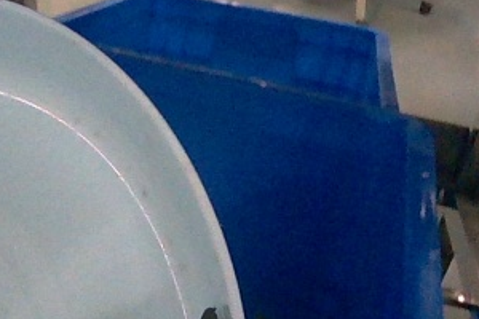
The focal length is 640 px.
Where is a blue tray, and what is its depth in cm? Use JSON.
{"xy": [292, 51], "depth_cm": 84.8}
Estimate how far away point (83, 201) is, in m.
0.120
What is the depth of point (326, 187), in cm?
42.5
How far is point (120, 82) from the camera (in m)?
0.104
